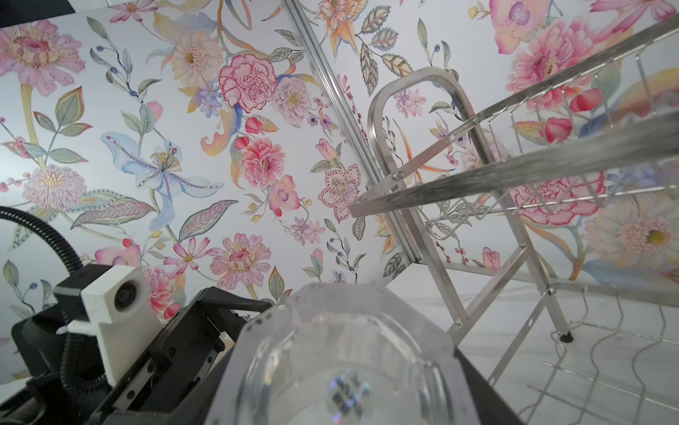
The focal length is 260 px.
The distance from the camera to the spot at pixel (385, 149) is 10.8 in.
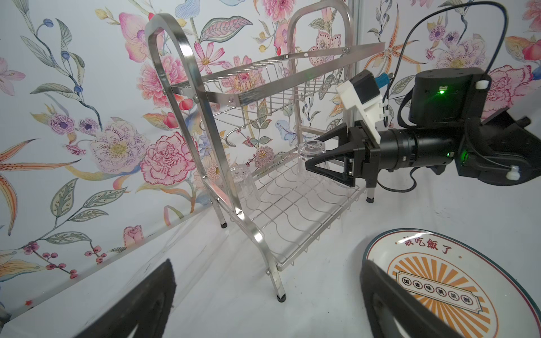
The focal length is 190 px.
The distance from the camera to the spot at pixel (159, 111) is 19.1 in.
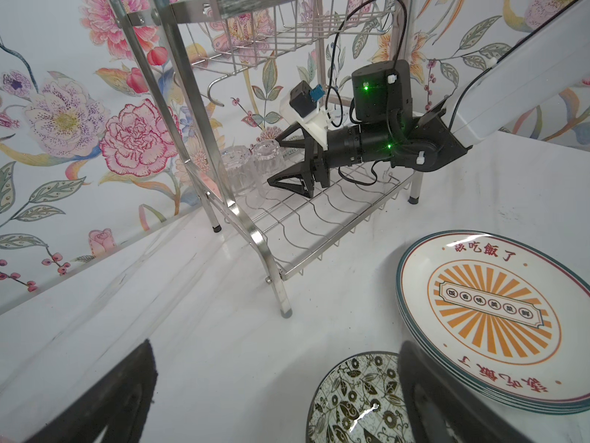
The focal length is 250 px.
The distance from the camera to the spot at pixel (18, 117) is 13.9 in.
